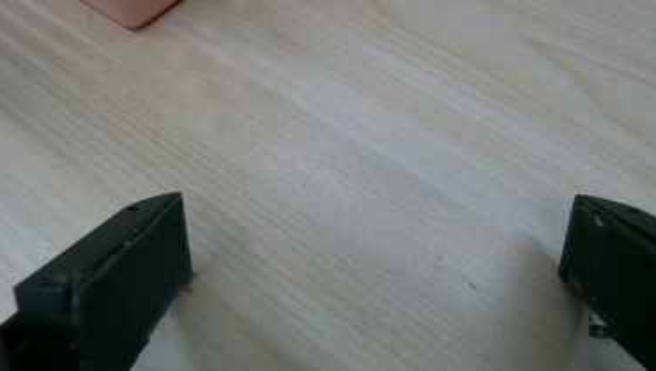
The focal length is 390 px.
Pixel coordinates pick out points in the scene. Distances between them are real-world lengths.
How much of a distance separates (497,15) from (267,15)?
86mm

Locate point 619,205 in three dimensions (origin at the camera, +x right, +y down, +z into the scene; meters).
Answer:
(0.059, 0.004, 0.076)

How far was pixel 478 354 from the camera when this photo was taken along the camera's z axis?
3.55 inches

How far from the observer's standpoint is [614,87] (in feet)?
0.405

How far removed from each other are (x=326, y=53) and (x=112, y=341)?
107 mm

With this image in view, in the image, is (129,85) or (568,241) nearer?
(568,241)

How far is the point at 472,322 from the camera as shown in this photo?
0.306 feet

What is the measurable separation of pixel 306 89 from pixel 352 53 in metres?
0.022

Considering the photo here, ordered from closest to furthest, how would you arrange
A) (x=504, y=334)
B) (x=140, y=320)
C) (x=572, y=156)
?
1. (x=140, y=320)
2. (x=504, y=334)
3. (x=572, y=156)

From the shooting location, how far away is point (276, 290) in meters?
0.099

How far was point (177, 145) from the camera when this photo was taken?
11.9 cm

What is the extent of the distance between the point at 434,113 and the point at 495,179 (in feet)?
0.092

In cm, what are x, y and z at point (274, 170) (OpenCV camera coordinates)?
(-1.5, -0.4, 11.4)

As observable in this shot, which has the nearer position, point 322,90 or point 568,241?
point 568,241

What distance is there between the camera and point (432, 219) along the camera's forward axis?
10.5 centimetres

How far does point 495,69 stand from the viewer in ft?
0.421

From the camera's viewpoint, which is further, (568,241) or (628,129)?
(628,129)

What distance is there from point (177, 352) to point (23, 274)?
47 mm

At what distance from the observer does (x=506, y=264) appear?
0.099 m

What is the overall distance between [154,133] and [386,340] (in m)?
0.091

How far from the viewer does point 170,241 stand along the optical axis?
0.077 meters

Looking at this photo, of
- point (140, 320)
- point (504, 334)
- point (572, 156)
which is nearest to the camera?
point (140, 320)

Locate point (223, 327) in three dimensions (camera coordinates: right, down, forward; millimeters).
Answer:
(-25, 35, 95)
